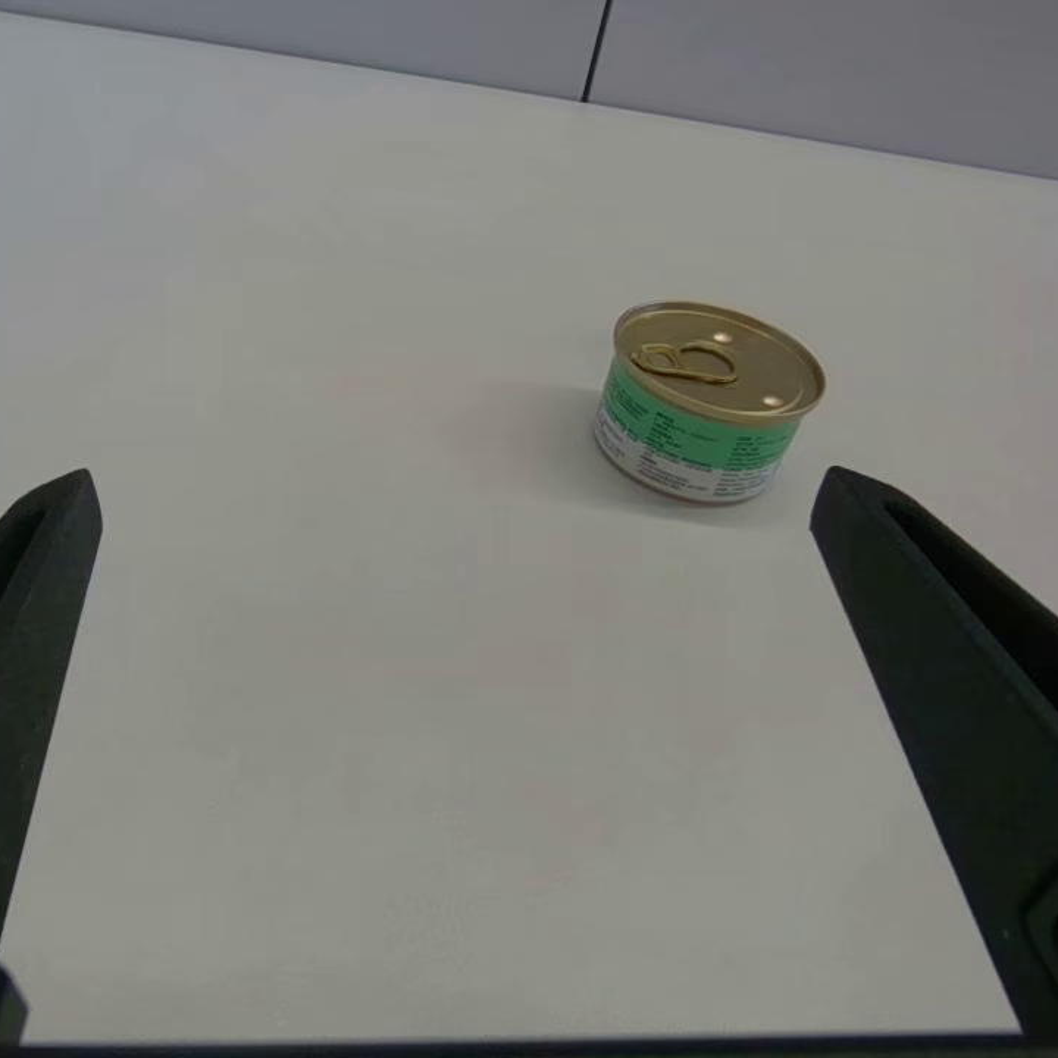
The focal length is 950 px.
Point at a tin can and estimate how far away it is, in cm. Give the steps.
Location: (714, 401)
Edge pixels: (605, 378), (797, 430)
Size in pixels = √((797 − 605)² + (430 − 378)²) = 199 px
Actual size ≈ 5.9 cm
Depth = focal length × actual size / size in pixels = 950 × 5.9 / 199 = 28.2 cm
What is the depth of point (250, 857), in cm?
19.3
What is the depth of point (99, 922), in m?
0.179
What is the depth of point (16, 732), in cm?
9.2
